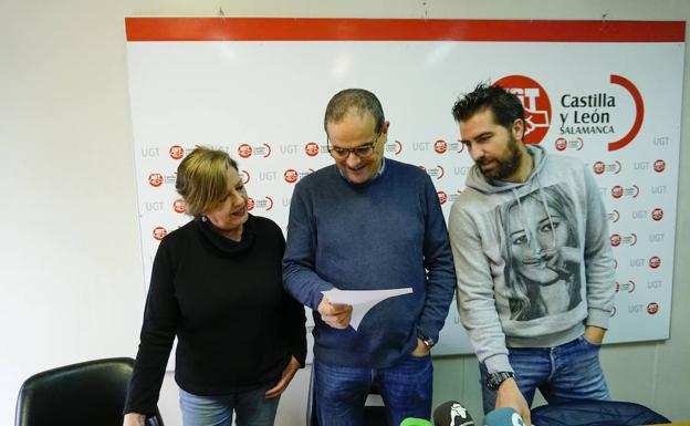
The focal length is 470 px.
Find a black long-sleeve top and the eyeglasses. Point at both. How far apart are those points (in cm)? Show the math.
Black long-sleeve top: at (217, 314), depth ≈ 125.3 cm
Eyeglasses: at (355, 151), depth ≈ 120.4 cm
Offset across the image ≈ 57.1 cm
Depth offset = 125.3 - 120.4 = 4.9 cm
Distance = sqrt(offset across the image^2 + depth offset^2) = sqrt(57.1^2 + 4.9^2) = 57.3 cm
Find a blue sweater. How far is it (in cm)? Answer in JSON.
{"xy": [369, 259], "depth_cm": 125.8}
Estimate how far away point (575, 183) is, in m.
1.321
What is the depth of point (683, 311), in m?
2.098
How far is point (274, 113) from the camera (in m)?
1.769
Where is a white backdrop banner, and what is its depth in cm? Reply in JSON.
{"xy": [418, 97], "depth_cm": 181.6}
